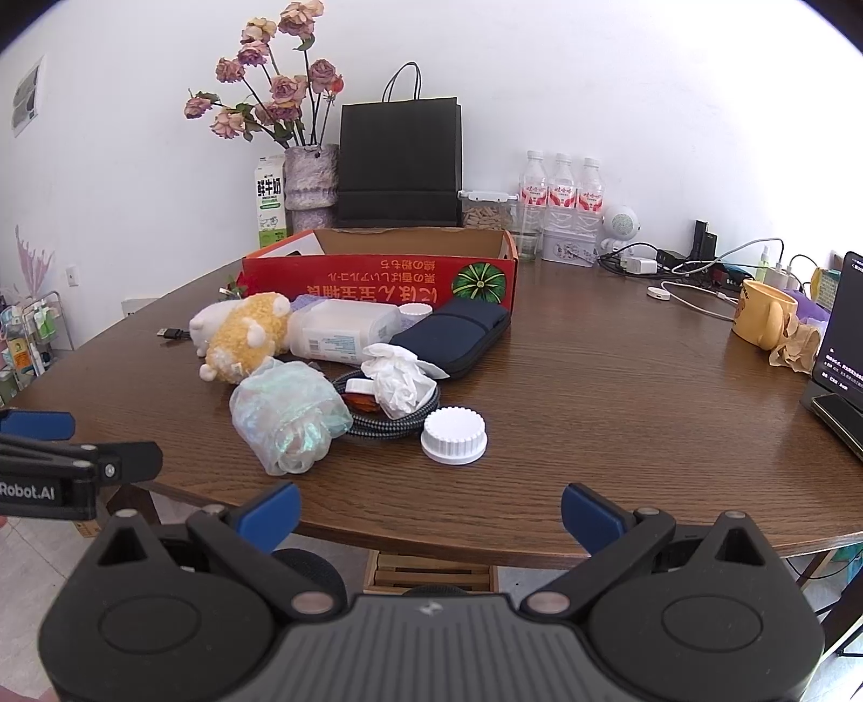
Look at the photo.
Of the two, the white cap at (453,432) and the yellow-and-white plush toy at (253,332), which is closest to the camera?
white cap
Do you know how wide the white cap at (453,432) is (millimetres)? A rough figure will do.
40
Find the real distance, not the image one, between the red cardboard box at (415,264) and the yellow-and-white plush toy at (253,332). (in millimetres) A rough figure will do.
198
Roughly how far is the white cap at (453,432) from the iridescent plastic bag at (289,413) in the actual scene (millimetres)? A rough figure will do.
98
